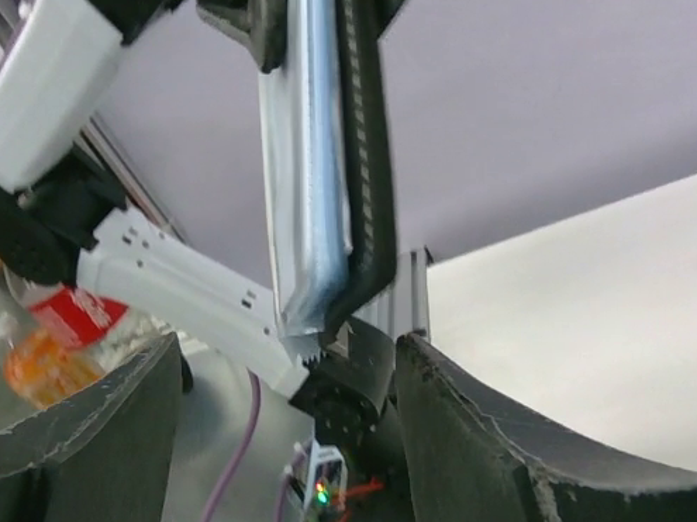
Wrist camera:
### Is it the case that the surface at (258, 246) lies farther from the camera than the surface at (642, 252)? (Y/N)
Y

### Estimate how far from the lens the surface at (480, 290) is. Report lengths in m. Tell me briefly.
Depth: 0.682 meters.

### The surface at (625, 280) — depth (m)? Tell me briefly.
It's about 0.598 meters away.

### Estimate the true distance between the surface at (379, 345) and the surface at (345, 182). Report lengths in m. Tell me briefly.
I'd say 0.418 meters.

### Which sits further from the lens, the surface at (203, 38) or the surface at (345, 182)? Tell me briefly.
The surface at (203, 38) is farther.

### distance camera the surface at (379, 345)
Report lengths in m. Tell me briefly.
Around 0.505 meters.

